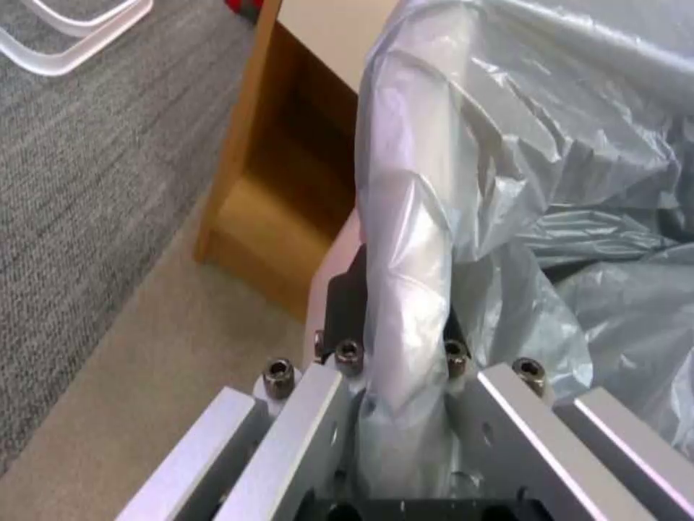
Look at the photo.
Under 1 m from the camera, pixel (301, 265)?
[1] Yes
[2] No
[1] Yes
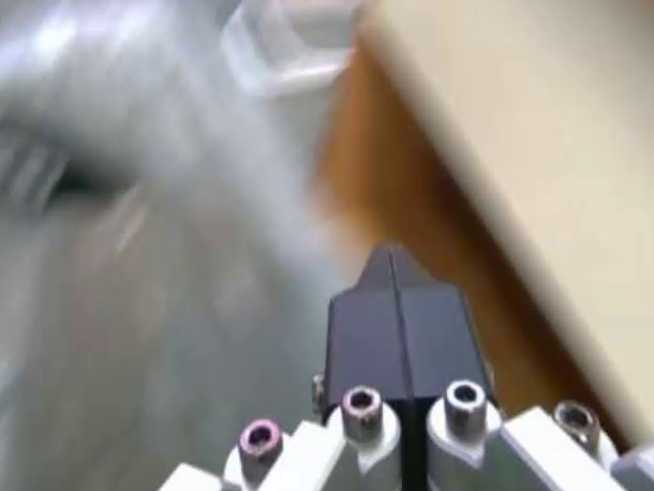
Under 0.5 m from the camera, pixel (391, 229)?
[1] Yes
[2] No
[2] No
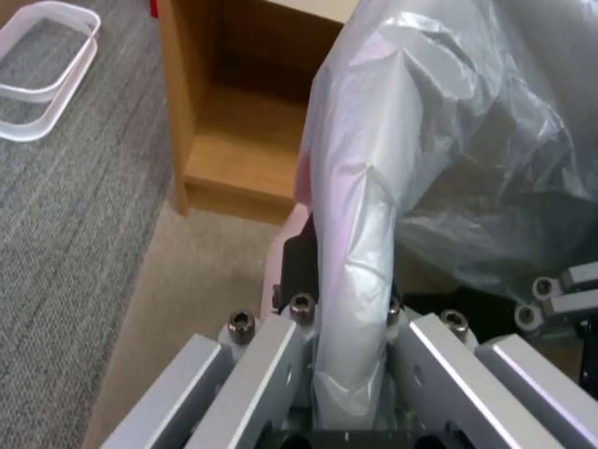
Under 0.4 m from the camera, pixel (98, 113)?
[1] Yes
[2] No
[2] No
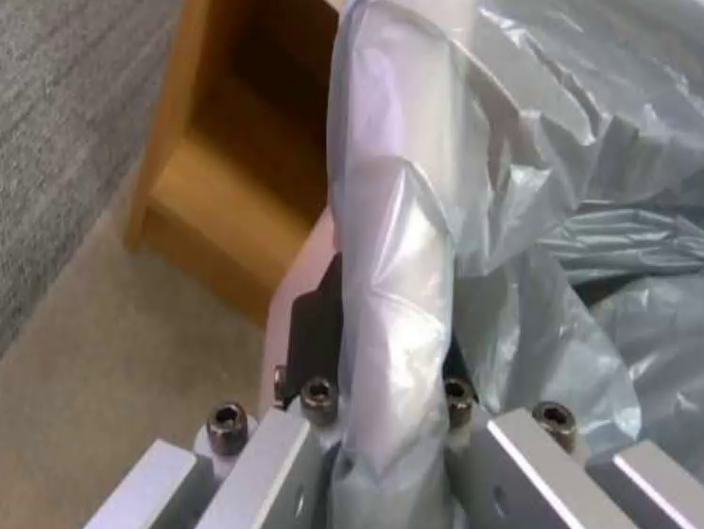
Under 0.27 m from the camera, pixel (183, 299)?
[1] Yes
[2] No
[2] No
